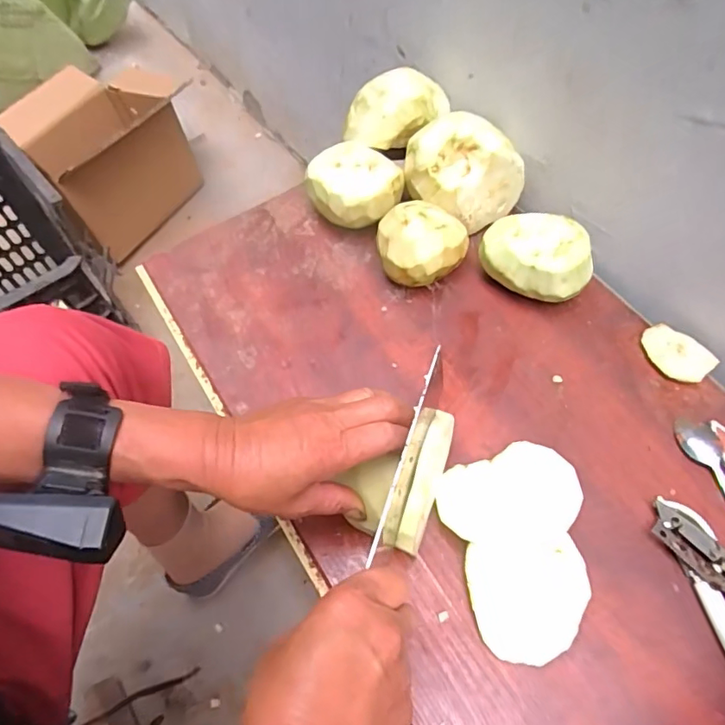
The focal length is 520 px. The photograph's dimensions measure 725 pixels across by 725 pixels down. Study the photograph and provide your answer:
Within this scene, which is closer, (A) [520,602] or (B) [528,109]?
(A) [520,602]

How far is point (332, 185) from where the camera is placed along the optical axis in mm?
561

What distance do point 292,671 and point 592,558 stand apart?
0.282m

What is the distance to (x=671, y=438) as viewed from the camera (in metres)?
0.463

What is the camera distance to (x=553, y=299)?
19.93 inches

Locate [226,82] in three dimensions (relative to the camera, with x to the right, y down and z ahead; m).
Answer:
(-0.305, -0.629, 1.175)

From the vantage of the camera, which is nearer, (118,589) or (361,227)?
(361,227)

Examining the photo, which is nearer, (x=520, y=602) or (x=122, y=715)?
(x=520, y=602)

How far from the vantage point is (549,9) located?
45.8 centimetres

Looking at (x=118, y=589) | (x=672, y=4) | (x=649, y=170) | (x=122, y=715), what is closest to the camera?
(x=672, y=4)

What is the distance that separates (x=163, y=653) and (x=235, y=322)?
434mm

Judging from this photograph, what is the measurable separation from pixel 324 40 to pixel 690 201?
0.565m

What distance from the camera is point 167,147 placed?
3.154ft

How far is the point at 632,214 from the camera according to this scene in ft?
1.627

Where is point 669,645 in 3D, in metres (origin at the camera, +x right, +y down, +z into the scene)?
(0.230, 0.212, 0.393)

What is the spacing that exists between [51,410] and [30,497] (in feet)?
0.164

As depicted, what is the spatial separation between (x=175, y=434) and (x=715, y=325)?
476 mm

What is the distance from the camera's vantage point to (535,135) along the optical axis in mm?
533

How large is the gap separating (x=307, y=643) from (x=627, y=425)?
35.6cm

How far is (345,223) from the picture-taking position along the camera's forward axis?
0.565 m

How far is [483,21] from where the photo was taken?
514 mm

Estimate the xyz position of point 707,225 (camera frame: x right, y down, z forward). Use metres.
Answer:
(0.292, -0.116, 0.444)

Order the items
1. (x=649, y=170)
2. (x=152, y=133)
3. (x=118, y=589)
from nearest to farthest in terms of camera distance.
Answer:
1. (x=649, y=170)
2. (x=118, y=589)
3. (x=152, y=133)
